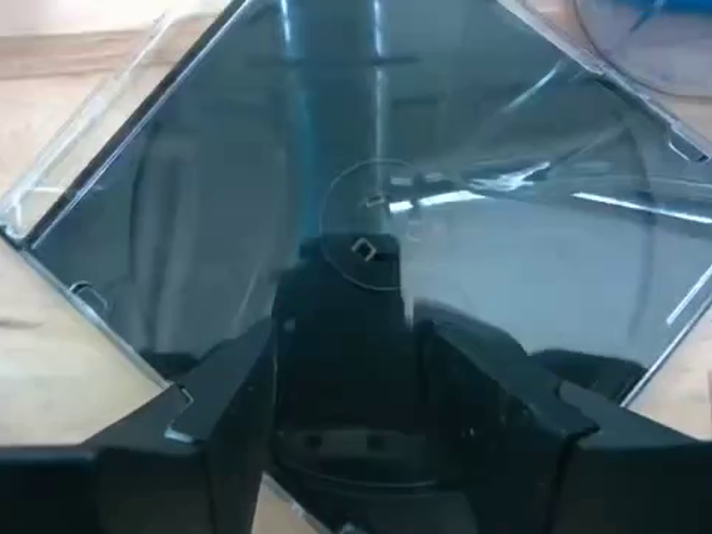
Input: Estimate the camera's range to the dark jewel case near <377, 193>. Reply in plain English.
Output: Approximately 12.3 cm.
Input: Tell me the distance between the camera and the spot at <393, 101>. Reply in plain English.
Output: Close to 12.6 cm.
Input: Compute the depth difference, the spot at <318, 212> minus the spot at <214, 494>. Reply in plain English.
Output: The spot at <318, 212> is farther by 6.1 cm.
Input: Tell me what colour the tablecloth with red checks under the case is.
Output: There is no red-checked tablecloth; the case lies on a pale, wood-toned surface.
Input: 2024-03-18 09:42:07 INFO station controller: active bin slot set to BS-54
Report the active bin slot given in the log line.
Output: The active bin slot is BS-54.
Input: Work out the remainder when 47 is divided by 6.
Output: The remainder is 5.
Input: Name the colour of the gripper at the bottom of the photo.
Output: The gripper is black.
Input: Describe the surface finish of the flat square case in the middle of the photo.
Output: It is smooth and glossy, with bright reflections across it.
